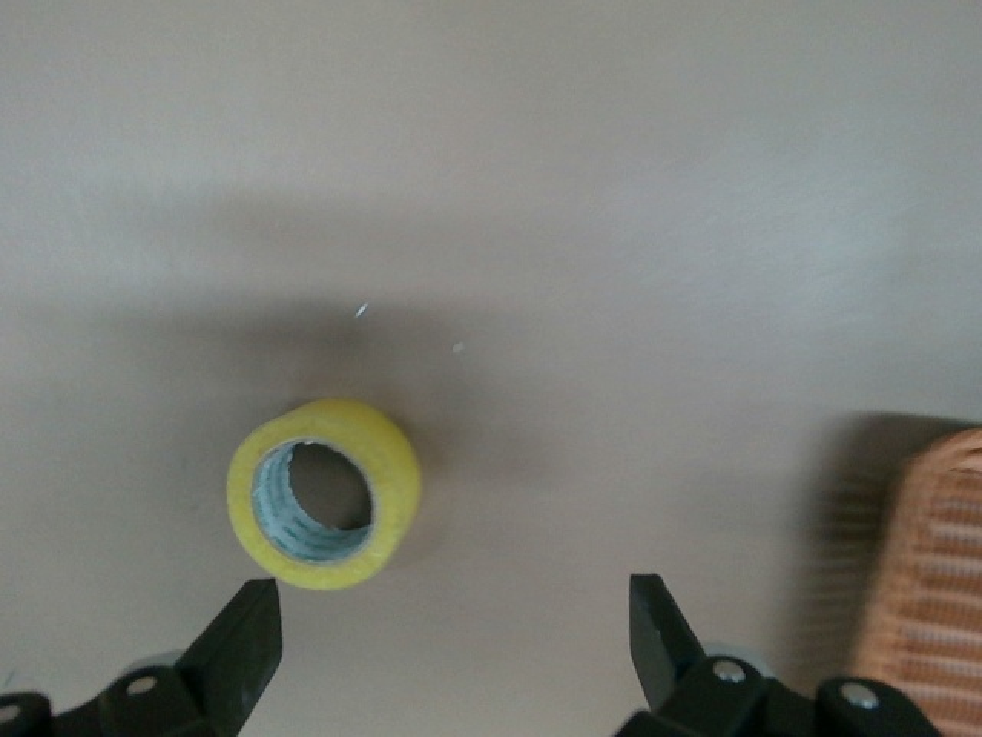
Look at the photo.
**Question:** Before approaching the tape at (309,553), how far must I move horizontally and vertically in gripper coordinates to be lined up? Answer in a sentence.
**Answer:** The sideways and vertical offset from the gripper's axis to the tape at (309,553) is 96 millimetres to the left and 67 millimetres down.

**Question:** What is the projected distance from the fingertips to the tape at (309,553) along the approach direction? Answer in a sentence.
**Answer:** The tape at (309,553) lies ahead of the gripper tips, along the gripper axis, by 176 millimetres.

